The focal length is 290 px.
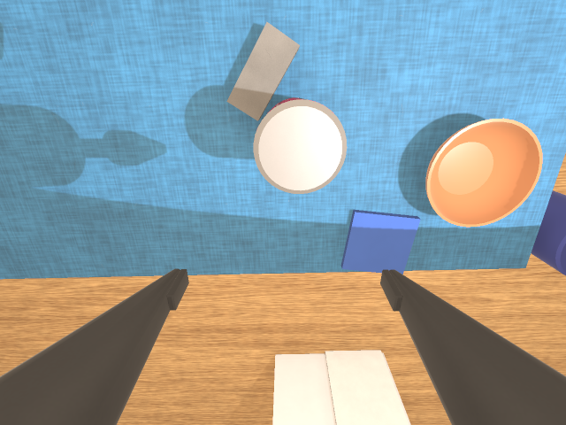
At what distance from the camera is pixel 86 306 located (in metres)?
1.417

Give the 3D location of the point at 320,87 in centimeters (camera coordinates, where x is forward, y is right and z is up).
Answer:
(29.4, 3.9, 12.9)

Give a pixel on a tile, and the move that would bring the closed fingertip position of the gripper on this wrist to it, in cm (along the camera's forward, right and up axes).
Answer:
[378, 241], offset (24.3, 11.8, -1.1)

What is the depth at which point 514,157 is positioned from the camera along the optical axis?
0.305 m

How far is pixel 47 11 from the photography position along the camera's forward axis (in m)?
0.271

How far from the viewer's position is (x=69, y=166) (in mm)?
328

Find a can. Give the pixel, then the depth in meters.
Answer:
(300, 146), 0.197 meters

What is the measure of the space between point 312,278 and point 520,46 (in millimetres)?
1170

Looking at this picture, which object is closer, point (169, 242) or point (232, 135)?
point (232, 135)

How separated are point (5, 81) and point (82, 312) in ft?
4.874

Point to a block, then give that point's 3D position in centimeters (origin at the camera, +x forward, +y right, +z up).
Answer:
(263, 72), at (27.0, -1.9, 13.3)

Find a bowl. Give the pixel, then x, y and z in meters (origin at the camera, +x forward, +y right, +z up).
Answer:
(484, 172), at (0.323, 0.228, 0.046)

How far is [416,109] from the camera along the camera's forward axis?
30.2 centimetres

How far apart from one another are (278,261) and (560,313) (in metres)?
1.786

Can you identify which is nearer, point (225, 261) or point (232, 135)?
point (232, 135)

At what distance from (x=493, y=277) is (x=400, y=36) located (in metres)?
1.452

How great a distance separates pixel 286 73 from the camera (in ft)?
0.950

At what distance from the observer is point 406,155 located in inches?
12.61

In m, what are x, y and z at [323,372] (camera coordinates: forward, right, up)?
(1.421, 0.200, -0.795)

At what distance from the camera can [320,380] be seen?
4.532ft
